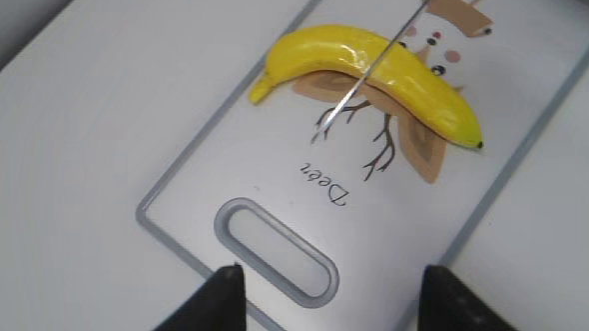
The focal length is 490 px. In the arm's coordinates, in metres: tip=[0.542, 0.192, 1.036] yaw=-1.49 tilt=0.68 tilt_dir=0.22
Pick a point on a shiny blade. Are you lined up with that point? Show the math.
Shiny blade: pixel (322, 128)
Where the gripper would land, going straight down: (364, 323)
Offset right in the picture: about -0.030 m
Offset up in the picture: about 0.151 m
Picture right, in the arm's axes = (cos(yaw), sin(yaw)) = (cos(-1.49), sin(-1.49)) = (0.081, -0.997)
Picture up, in the arm's axes = (-sin(yaw), cos(yaw)) = (0.997, 0.081)
Move = offset right * picture right + offset up * picture up = -0.030 * (0.081, -0.997) + 0.151 * (0.997, 0.081) = (0.148, 0.042) m
New position = tip + move = (0.542, 0.192) + (0.148, 0.042) = (0.690, 0.234) m
Length of the move = sqrt(0.148^2 + 0.042^2) = 0.154 m
Lined up (within 0.02 m)? 0.154 >= 0.02, so no
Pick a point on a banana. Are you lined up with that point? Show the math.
Banana: pixel (326, 47)
Where the gripper would land, going straight down: (364, 323)
Offset right in the picture: about -0.024 m
Offset up in the picture: about 0.204 m
Picture right, in the arm's axes = (cos(yaw), sin(yaw)) = (cos(-1.49), sin(-1.49)) = (0.081, -0.997)
Picture up, in the arm's axes = (-sin(yaw), cos(yaw)) = (0.997, 0.081)
Move = offset right * picture right + offset up * picture up = -0.024 * (0.081, -0.997) + 0.204 * (0.997, 0.081) = (0.201, 0.040) m
New position = tip + move = (0.542, 0.192) + (0.201, 0.040) = (0.743, 0.232) m
Length of the move = sqrt(0.201^2 + 0.040^2) = 0.205 m
Lined up (within 0.02 m)? 0.205 >= 0.02, so no
